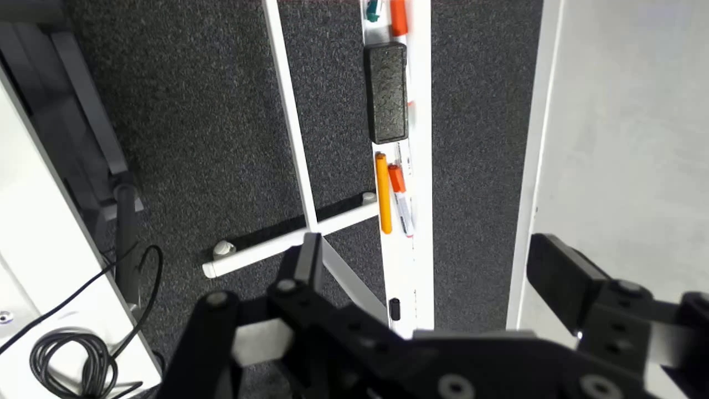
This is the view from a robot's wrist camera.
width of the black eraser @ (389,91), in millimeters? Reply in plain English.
The physical width of the black eraser @ (389,91) comes out to 54mm.

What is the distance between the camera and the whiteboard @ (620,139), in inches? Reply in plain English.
The whiteboard @ (620,139) has a depth from the camera of 12.1in.

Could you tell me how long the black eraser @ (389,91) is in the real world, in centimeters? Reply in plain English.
The estimated length of the black eraser @ (389,91) is 12.7cm.

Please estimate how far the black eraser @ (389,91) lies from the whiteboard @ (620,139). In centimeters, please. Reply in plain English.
The direct distance between the black eraser @ (389,91) and the whiteboard @ (620,139) works out to 26.4cm.

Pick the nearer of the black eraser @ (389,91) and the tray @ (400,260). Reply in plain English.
In the comparison between the black eraser @ (389,91) and the tray @ (400,260), the closer to the camera is the black eraser.

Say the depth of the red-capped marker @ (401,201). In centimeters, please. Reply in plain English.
From the viewpoint of this photo, the red-capped marker @ (401,201) is 60.7cm away.

